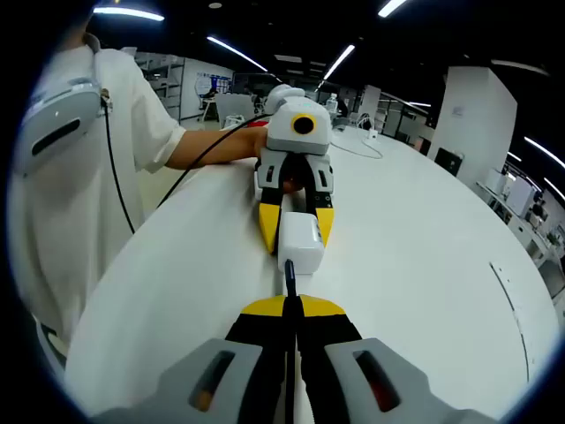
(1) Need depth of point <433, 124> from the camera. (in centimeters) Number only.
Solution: 236.1
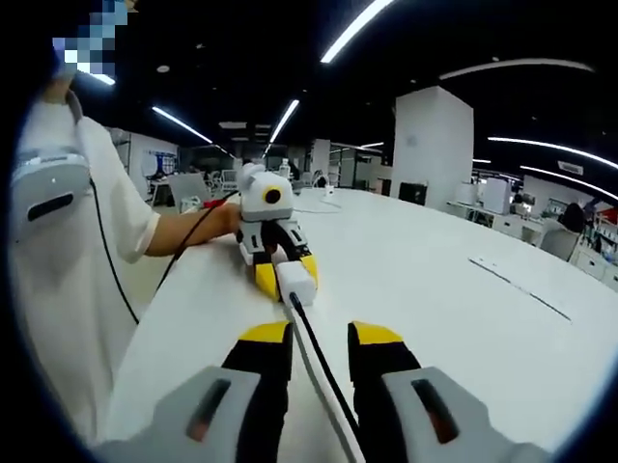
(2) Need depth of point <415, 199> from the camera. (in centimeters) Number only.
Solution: 254.5
